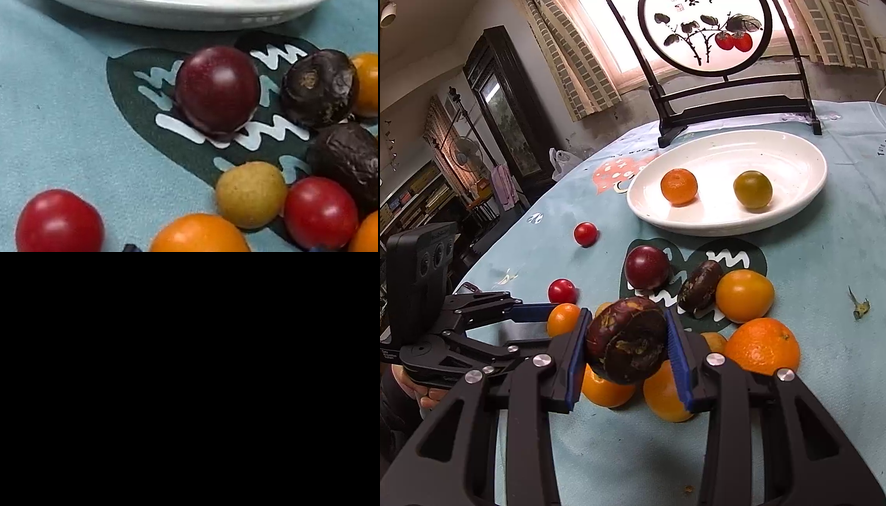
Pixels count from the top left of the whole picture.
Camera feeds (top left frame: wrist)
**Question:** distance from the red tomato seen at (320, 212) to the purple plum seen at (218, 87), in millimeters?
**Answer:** approximately 65 mm

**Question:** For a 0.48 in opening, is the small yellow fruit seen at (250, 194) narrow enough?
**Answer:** no

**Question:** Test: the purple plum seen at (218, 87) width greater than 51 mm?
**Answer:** no

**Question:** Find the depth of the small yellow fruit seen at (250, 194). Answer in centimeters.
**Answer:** approximately 13.9 cm

